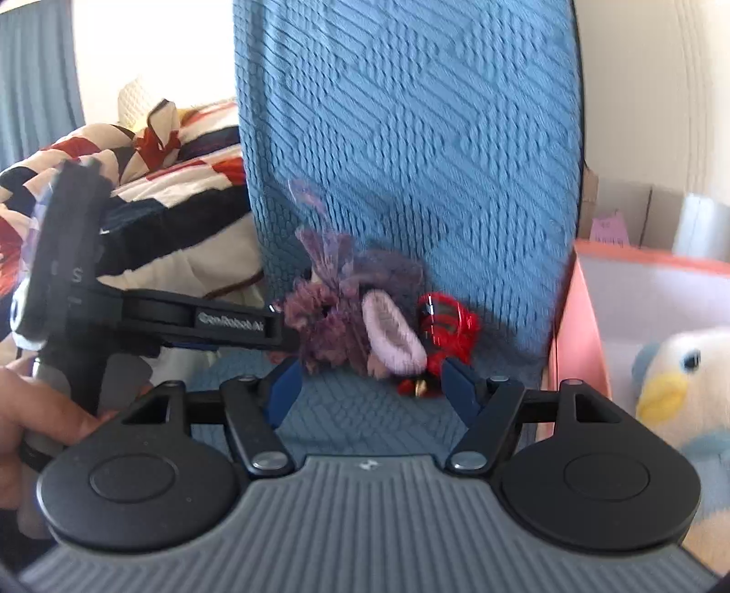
- I need the depth offset of point 149,146 relative to point 414,373, please. Reply in plain English.
- Depth-wise, point 149,146 exceeds point 414,373 by 0.441 metres.
- Check which of point 364,26 and point 213,230 is farther from the camera. Reply in plain English.
- Between point 364,26 and point 213,230, the greater distance from the camera belongs to point 213,230.
- Check which of point 387,143 and point 388,290 is farther from the camera. Reply in plain English.
- In terms of distance to the camera, between point 387,143 and point 388,290 the larger belongs to point 388,290.
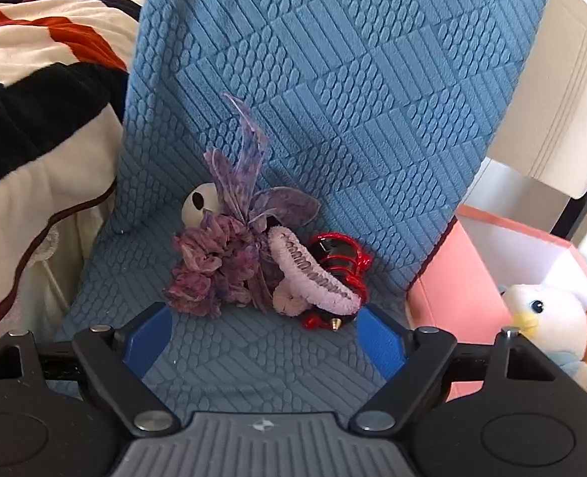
- I need the depth offset of point 64,248 relative to point 288,14, please. Reply in plain English.
- Depth-wise, point 64,248 exceeds point 288,14 by 0.052 metres.
- Check which of point 468,39 and point 4,194 is farther from the camera. Reply in plain English.
- Between point 468,39 and point 4,194, the greater distance from the camera belongs to point 468,39.
- Check which of point 98,395 and point 362,71 is farther from the camera. Reply in plain English.
- In terms of distance to the camera, between point 98,395 and point 362,71 the larger belongs to point 362,71.
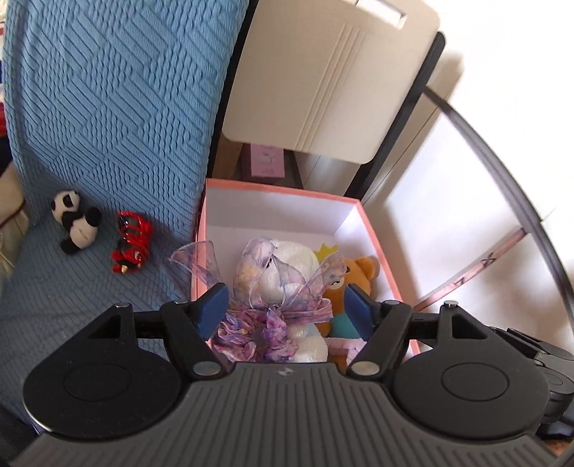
- I need the depth offset of point 402,294 relative to point 245,262, please. Reply in plain English.
- Depth-wise, point 402,294 exceeds point 245,262 by 0.192 metres.
- Check which of point 473,327 and point 474,365 is farther from the camera. Reply in plain English.
- Between point 473,327 and point 474,365, the greater distance from the camera belongs to point 473,327.
- Check which of point 513,180 and point 398,229 is farther from the camera. Reply in plain English.
- In terms of distance to the camera, between point 513,180 and point 398,229 the larger belongs to point 398,229.
